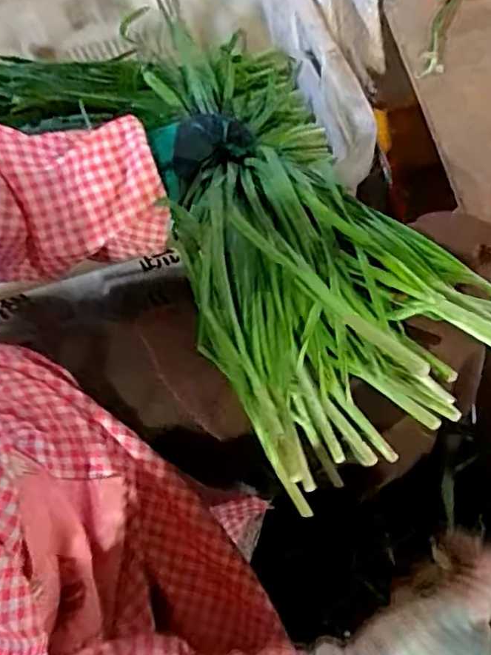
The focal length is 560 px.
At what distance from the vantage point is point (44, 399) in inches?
15.47

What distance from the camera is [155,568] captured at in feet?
1.290

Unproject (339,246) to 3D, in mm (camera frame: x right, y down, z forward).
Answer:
(66, -53, 377)

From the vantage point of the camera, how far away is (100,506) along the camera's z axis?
0.379 m

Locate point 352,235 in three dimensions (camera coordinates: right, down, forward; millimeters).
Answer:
(73, -58, 365)

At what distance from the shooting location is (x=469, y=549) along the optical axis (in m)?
0.286

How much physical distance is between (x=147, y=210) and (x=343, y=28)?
1.934 ft

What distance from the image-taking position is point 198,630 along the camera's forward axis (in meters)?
0.386

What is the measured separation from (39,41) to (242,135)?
1.680 ft

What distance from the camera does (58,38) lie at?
2.816 ft

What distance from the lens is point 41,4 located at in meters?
0.835

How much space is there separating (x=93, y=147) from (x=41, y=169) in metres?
0.041

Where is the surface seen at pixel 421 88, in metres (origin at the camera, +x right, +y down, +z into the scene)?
(0.188, -0.246, 0.581)

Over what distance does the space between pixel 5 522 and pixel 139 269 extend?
1.230 feet

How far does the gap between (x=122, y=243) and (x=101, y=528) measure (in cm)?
21.8

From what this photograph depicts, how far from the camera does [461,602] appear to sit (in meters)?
0.259

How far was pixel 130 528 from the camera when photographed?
0.398 metres

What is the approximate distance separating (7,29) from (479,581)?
886mm
